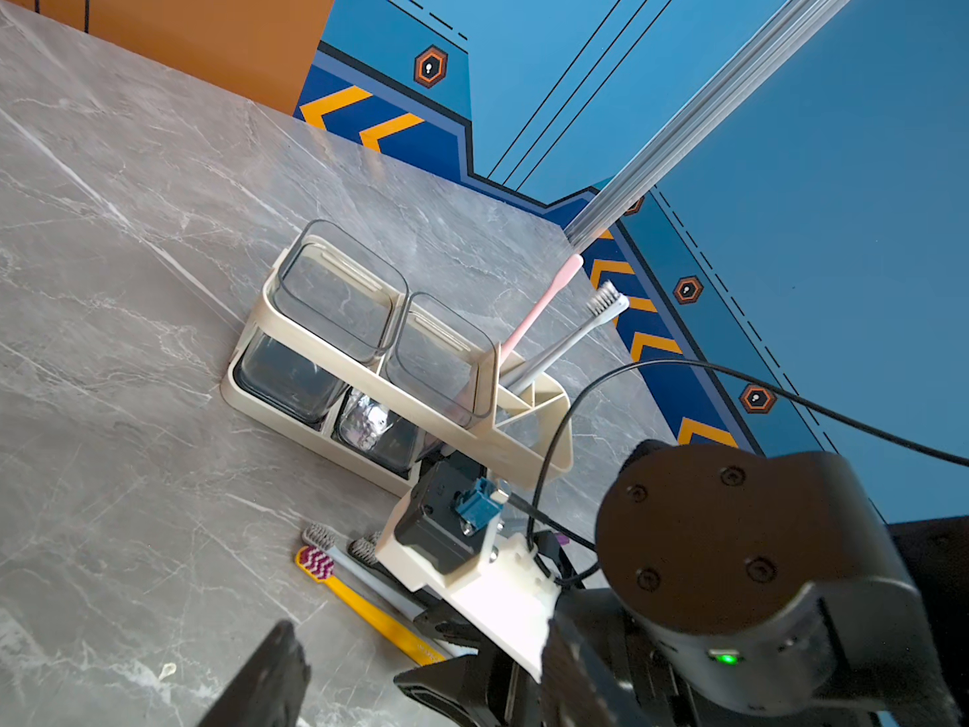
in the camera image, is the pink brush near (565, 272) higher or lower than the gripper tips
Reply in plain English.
In the camera image, the pink brush near (565, 272) appears higher than the gripper tips.
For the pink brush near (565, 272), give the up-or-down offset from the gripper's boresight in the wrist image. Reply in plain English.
From the hand camera's perspective, the pink brush near (565, 272) is offset from the gripper centerline by 2.1 cm up.
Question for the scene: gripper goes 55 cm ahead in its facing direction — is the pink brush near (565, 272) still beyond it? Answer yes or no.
no
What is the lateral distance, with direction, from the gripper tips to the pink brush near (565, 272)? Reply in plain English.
The lateral shift required before the jaws line up with the pink brush near (565, 272) is 9.2 cm right.
